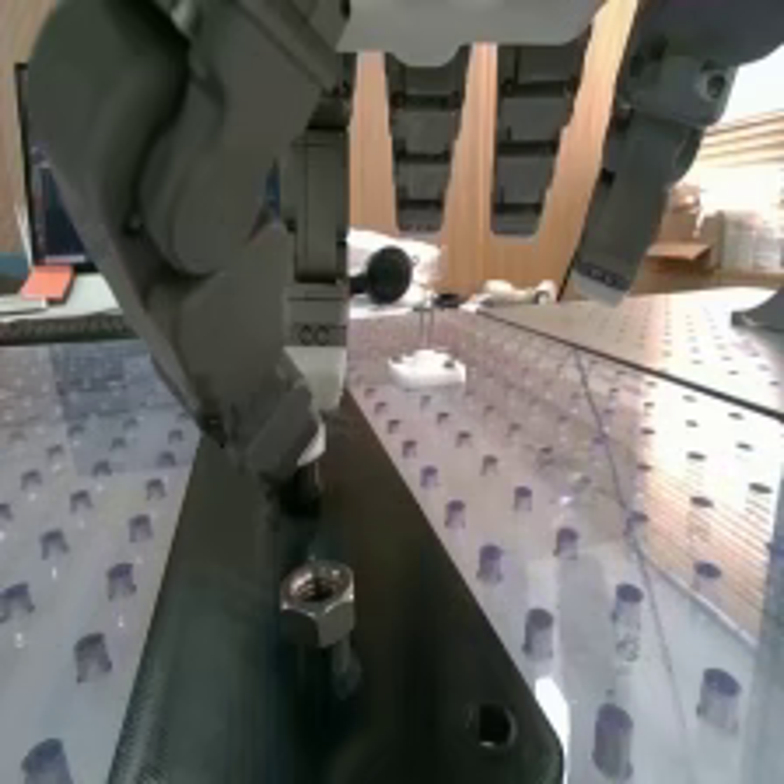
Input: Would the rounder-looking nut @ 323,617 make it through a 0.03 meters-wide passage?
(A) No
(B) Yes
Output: (B) Yes
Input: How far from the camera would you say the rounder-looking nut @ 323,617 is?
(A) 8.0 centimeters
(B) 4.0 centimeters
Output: (A) 8.0 centimeters
